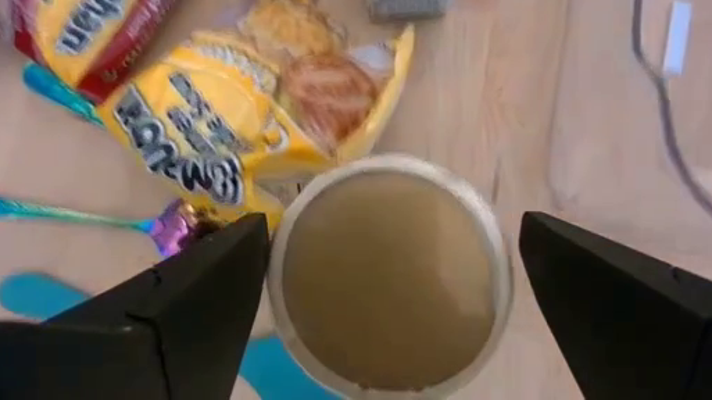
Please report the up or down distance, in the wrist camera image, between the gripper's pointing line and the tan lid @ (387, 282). down 9 mm
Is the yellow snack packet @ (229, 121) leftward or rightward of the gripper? left
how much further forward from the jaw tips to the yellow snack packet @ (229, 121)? 77 mm
